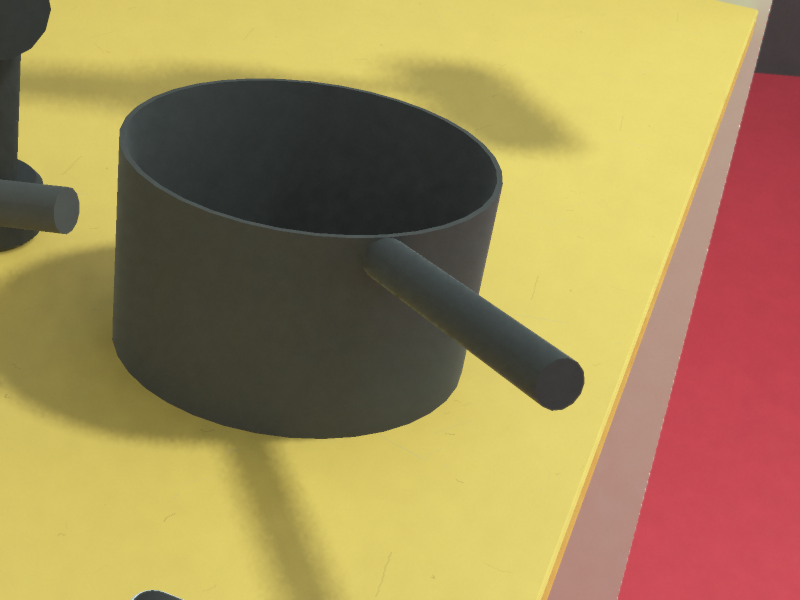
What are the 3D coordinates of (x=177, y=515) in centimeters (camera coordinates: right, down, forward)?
(-10.2, 9.9, 74.1)

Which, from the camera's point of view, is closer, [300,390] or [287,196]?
[300,390]

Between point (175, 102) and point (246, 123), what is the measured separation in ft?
0.174

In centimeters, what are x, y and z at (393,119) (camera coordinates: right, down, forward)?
(-0.4, -10.3, 92.6)

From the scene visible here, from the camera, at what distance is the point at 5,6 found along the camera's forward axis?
871 mm

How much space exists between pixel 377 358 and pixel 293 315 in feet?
0.169

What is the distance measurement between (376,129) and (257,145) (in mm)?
70

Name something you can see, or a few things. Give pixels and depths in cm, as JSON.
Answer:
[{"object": "pot", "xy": [303, 295], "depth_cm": 77.0}]

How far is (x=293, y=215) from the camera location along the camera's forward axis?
0.964 metres

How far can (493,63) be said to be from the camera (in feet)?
4.421

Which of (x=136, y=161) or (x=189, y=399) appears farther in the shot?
(x=136, y=161)

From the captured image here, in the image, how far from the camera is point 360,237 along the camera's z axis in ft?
2.492

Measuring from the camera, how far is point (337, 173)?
0.950 m

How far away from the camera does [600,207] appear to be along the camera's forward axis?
3.666 ft

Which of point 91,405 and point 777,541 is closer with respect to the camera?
point 91,405

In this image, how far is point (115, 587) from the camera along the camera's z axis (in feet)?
2.266

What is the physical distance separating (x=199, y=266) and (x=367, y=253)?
8.2 centimetres

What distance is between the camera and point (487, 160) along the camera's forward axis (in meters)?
0.871
